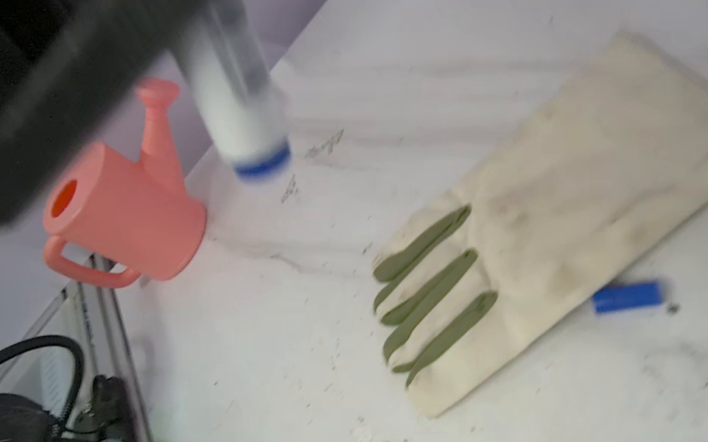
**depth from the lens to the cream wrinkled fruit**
No cream wrinkled fruit in view, so I can't say.

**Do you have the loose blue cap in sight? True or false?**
True.

